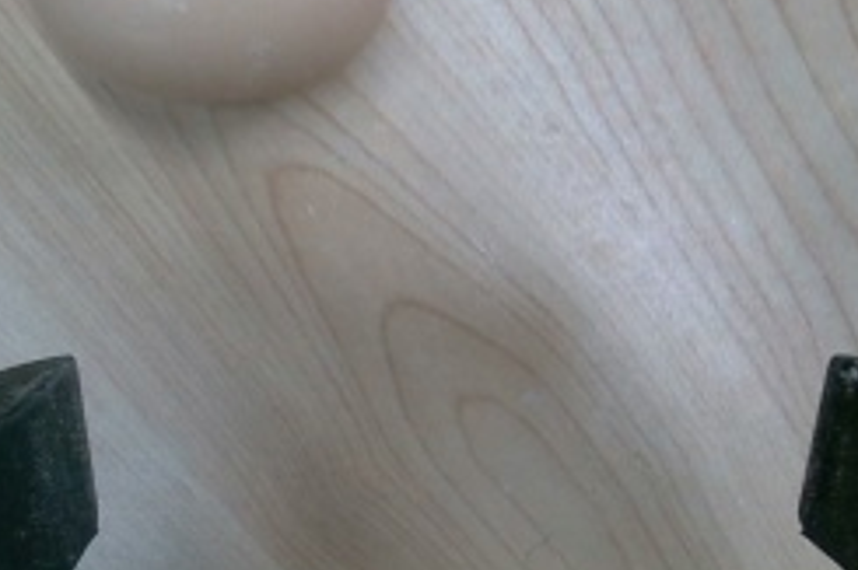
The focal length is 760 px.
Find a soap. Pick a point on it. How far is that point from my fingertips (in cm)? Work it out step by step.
Where the fingertips would meet: pixel (465, 407), depth ~ 11.2 cm
Soap: pixel (208, 12), depth ~ 10.2 cm
Forward = object depth - fingertip depth = 10.2 - 11.2 = -1.0 cm
Right of the fingertips ~ -3.5 cm
Down from the fingertips ~ -5.4 cm
Straight-line distance = sqrt(forward**2 + right**2 + down**2) = sqrt((-1.0)**2 + (-3.5)**2 + (-5.4)**2) = 6.5 cm
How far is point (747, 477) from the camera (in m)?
0.145
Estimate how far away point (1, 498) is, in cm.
7.3
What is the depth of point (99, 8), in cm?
10.4
